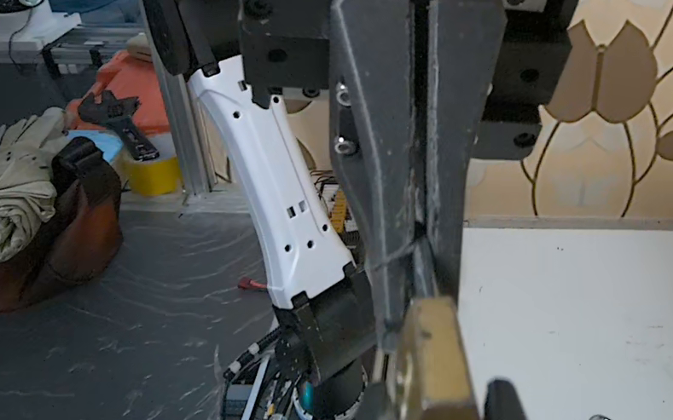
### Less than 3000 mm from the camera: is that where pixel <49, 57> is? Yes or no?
Yes.

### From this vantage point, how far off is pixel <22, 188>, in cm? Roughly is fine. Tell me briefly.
From the viewpoint of this photo, pixel <22, 188> is 68 cm away.

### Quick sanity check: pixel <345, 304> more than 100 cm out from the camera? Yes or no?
No.

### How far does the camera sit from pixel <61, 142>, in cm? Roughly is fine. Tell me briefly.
In camera coordinates, pixel <61, 142> has a depth of 80 cm.

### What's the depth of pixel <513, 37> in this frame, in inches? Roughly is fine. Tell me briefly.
Pixel <513, 37> is at a depth of 7 in.

